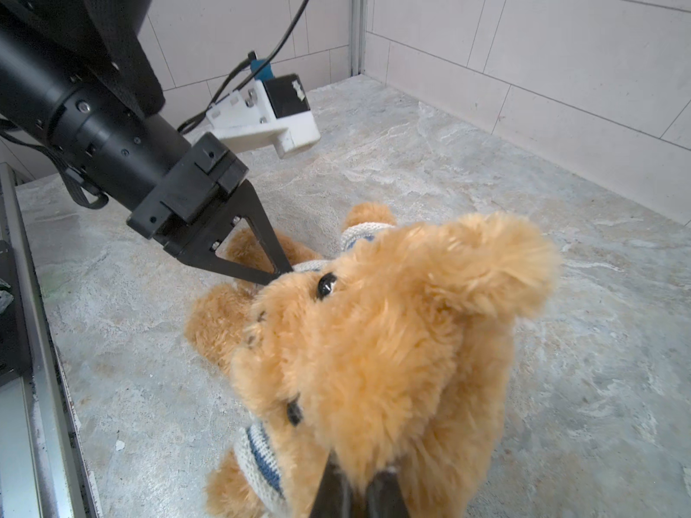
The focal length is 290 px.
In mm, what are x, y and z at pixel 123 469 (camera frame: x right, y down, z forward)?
(-177, 157, 226)

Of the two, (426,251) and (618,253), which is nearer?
(426,251)

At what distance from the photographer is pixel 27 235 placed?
395mm

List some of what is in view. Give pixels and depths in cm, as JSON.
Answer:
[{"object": "teddy bear", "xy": [378, 336], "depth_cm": 8.3}]

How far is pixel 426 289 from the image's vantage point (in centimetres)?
8.5

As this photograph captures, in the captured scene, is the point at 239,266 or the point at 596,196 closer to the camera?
the point at 239,266

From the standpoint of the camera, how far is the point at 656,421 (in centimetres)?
24.6

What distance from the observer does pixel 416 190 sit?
45.8 centimetres

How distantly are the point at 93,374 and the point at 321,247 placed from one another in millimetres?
259

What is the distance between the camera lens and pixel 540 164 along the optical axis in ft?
1.658

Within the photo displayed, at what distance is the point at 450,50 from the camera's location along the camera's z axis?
598 millimetres

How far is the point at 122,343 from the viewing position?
0.968 ft

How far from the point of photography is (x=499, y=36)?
1.720 feet

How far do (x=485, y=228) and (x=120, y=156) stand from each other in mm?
199

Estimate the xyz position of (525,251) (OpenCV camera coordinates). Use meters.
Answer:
(0.049, -0.002, 0.078)

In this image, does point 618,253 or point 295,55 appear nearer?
point 618,253

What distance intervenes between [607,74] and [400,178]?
32.6 centimetres

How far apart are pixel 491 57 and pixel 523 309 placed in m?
0.626
